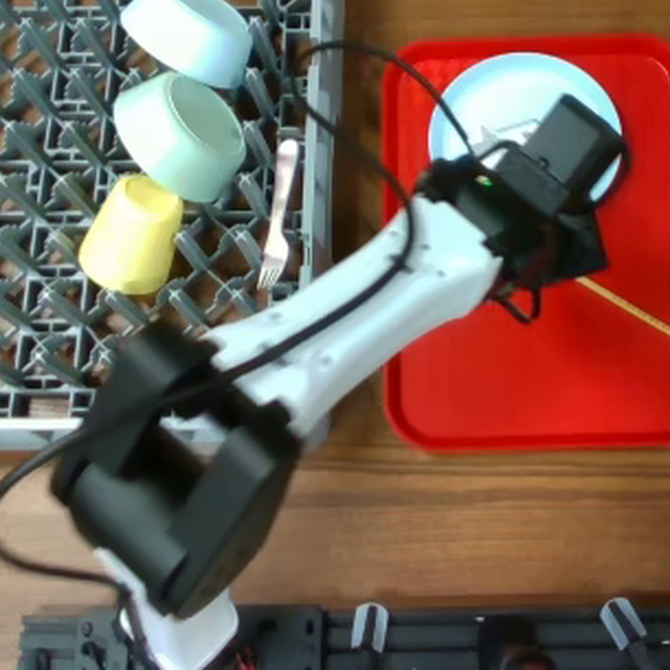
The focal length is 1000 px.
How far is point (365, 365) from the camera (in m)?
0.51
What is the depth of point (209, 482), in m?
0.44
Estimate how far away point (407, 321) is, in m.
0.52
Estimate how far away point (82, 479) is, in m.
0.47
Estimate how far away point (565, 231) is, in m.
0.75
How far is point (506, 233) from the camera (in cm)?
56.8
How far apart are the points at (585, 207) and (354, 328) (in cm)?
30.6
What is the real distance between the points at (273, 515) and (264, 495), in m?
0.04
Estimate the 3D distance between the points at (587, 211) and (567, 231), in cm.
2.1
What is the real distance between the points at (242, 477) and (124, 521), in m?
0.07
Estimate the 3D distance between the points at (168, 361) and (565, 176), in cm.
28.9
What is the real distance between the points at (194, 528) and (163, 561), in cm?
2.8
